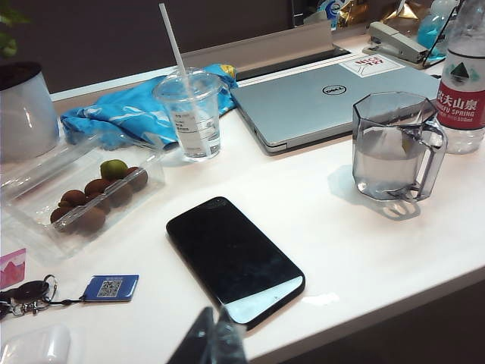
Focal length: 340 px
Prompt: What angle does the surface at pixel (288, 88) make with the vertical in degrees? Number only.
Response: 90

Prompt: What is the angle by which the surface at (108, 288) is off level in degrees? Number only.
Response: 1

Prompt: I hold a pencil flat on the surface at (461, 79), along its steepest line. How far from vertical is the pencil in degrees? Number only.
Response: 0

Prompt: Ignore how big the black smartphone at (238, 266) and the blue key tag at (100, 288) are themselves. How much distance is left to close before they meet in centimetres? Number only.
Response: 4.6

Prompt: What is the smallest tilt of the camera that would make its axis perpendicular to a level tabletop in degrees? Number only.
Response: 53

